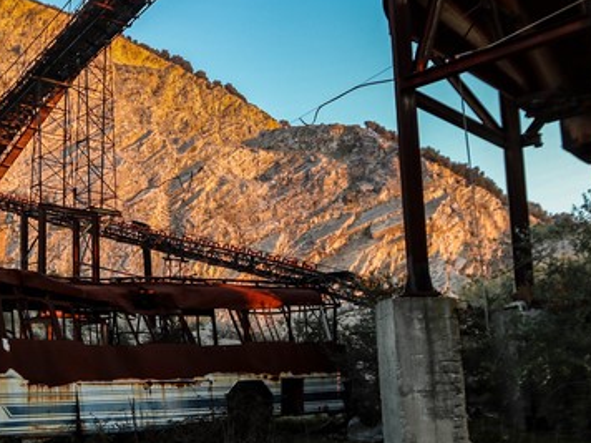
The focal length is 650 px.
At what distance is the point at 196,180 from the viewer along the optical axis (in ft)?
160

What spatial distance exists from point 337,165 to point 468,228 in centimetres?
1023

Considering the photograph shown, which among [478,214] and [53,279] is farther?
[478,214]

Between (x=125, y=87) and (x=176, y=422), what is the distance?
54413 mm

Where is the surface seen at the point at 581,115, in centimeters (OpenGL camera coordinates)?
(562, 210, -1440)

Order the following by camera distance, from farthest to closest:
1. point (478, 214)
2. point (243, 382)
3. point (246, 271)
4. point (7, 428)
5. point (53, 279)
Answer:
point (478, 214)
point (246, 271)
point (243, 382)
point (53, 279)
point (7, 428)

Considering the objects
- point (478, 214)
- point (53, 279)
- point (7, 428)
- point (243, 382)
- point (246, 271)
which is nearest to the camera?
point (7, 428)

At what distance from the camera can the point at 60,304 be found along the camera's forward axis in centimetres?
965

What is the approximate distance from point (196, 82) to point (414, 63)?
56.5m

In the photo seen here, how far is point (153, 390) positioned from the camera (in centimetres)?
1007

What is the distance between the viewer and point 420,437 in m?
9.34

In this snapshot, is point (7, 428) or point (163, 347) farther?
point (163, 347)

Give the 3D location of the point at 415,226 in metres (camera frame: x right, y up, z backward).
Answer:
(1.69, -0.10, -10.02)

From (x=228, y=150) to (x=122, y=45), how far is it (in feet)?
89.0

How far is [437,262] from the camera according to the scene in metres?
39.0

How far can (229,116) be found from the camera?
202 ft

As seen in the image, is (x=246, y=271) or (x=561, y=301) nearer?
(x=561, y=301)

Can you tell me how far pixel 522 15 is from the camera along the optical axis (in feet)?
39.3

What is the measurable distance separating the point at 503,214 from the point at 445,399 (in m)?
37.8

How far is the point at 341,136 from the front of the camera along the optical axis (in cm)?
5085

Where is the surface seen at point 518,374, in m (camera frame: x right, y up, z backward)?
(3.11, -2.23, -9.89)

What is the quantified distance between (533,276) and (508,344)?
3.87 feet

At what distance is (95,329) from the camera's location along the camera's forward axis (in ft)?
33.4
